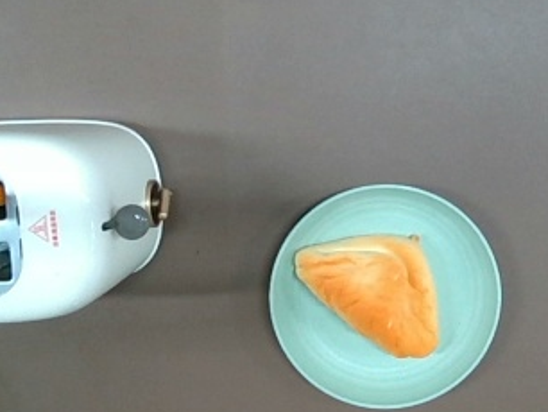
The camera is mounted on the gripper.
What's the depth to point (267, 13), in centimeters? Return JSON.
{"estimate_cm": 59.1}
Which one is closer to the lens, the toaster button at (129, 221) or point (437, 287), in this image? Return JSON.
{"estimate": "toaster button at (129, 221)"}
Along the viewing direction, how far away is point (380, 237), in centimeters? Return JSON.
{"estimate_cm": 59.8}
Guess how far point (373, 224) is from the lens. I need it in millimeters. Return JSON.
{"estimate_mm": 602}
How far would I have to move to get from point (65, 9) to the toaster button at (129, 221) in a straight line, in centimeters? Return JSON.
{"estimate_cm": 23.4}
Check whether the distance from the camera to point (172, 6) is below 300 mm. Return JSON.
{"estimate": false}
